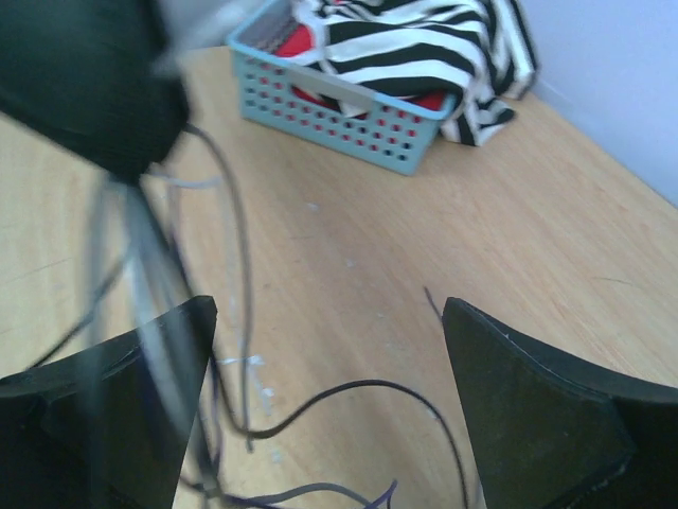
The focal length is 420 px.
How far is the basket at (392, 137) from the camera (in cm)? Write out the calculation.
True span ≈ 20.6 cm
Edge pixels: (229, 36), (424, 152)
Span in pixels = √((424 - 229)² + (152 - 36)²) = 227 px
Distance from the camera = focal length · true span / span in pixels = 420 · 20.6 / 227 = 38.1 cm
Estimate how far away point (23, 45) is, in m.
0.061
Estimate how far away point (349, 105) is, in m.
0.374
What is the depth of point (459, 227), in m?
0.392
